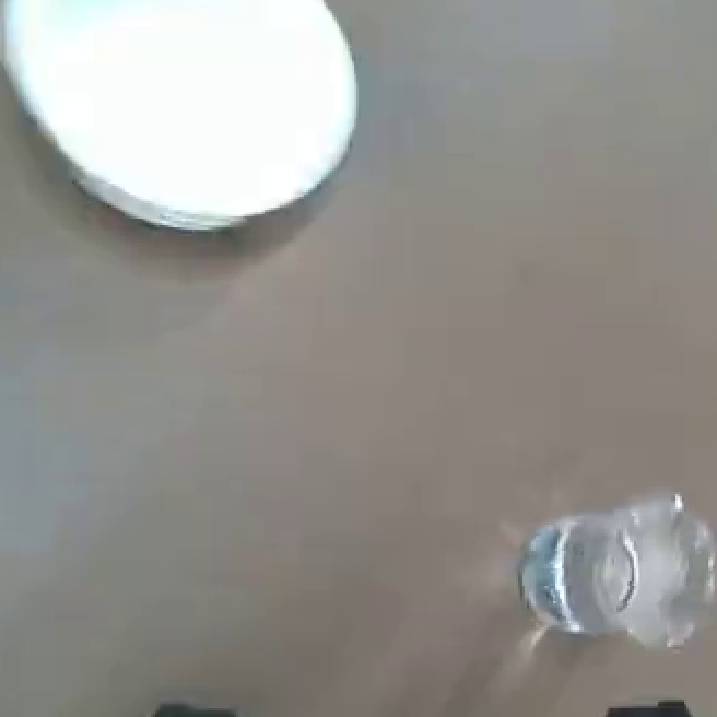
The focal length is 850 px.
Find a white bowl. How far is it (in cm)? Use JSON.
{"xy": [180, 62], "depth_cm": 34.6}
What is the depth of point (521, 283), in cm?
41.5
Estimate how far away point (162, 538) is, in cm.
32.1
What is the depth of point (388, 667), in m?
0.36
